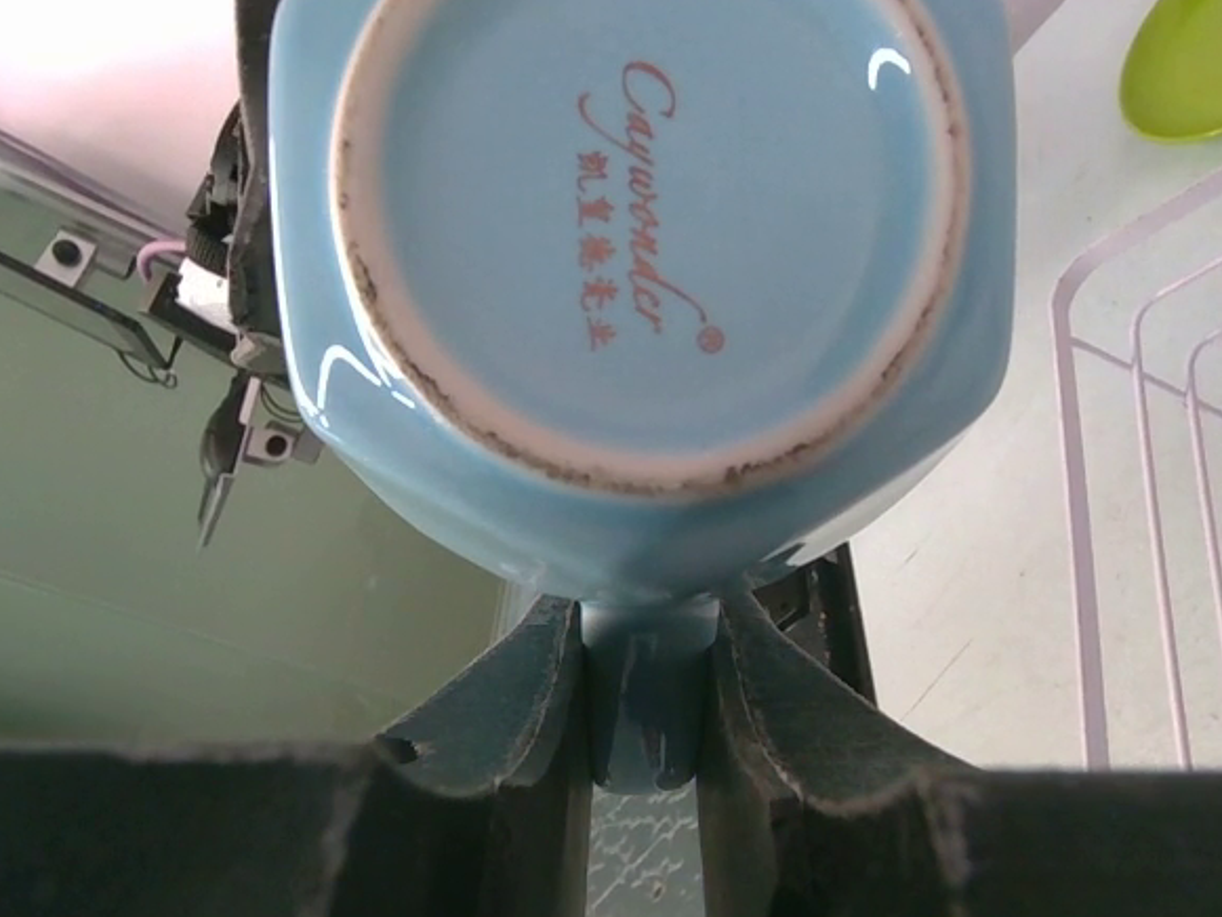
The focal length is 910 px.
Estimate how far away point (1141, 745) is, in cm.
37.2
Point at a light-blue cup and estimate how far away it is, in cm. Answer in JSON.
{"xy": [646, 165], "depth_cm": 9.0}
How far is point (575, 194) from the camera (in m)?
0.089
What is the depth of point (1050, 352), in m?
0.510
